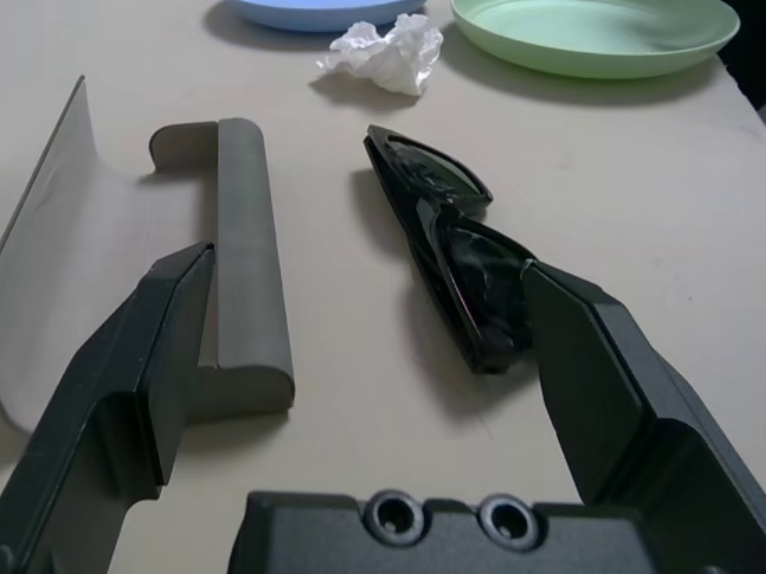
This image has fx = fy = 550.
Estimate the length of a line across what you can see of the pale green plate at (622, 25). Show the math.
Physical size ≈ 18.5 cm
Endpoints: (455, 16), (734, 32)
Apparent size = √((734 − 455)² + (32 − 16)²) = 279 px
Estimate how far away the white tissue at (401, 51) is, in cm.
35.7
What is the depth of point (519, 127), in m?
0.321
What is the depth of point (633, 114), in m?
0.329
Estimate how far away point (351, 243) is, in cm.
24.7
